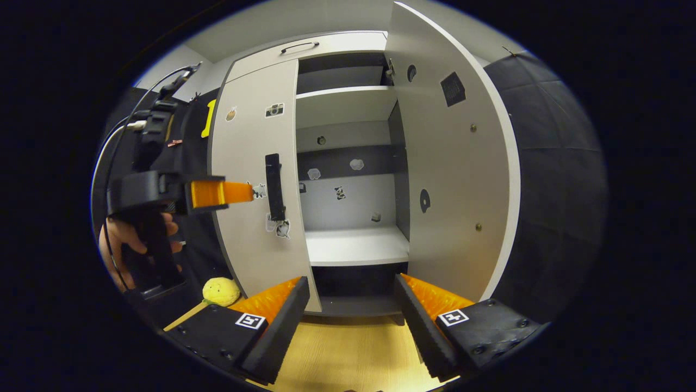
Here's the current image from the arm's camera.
Question: Range to the black upright handle at [274, 186]? Roughly is fine. Don't use digits.
Answer: Three hundred five millimetres

Question: At what distance from the camera does the surface at [302, 201] appear? Roughly is fine. Don't use digits.
Answer: Six hundred fifty-two millimetres

Question: Camera-to-shelves at [355, 245] range? Roughly is fine. Don't use digits.
Answer: Four hundred sixty-nine millimetres

Question: closer to camera: the surface at [435, 150] or the surface at [262, 200]?
Answer: The surface at [435, 150]

